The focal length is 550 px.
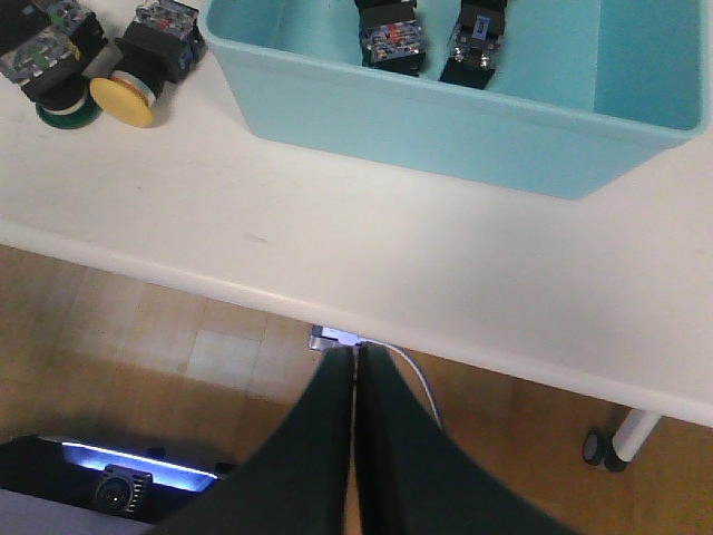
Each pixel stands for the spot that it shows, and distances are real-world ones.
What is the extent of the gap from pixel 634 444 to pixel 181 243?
2.951 ft

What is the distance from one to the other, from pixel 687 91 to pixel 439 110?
11.7 centimetres

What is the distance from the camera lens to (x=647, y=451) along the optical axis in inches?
39.77

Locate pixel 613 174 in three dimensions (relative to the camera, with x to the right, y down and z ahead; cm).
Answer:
(14.0, -4.3, 29.8)

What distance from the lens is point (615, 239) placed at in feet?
1.119

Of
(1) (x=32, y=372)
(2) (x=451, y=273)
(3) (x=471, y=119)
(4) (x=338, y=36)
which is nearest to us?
(3) (x=471, y=119)

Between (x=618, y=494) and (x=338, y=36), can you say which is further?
(x=618, y=494)

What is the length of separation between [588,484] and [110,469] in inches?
31.71

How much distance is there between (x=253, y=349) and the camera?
3.334 ft

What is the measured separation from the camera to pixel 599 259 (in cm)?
33.7

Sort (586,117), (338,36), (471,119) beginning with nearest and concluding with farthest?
(586,117) < (471,119) < (338,36)

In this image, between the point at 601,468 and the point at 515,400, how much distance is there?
0.189 m

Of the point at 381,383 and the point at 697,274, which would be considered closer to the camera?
the point at 381,383

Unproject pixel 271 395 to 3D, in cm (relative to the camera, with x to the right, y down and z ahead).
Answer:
(-14.8, 25.5, 99.7)

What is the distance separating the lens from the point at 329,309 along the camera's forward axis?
0.316m

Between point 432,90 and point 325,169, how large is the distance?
10.8 centimetres

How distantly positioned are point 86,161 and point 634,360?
13.50 inches

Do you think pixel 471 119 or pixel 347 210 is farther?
pixel 347 210

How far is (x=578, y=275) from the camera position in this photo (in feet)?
1.091

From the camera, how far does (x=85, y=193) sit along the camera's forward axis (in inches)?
12.79

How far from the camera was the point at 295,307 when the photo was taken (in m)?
0.317

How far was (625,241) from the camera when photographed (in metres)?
0.341

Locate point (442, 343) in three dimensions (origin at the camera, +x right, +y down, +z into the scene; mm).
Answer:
(52, 51, 315)
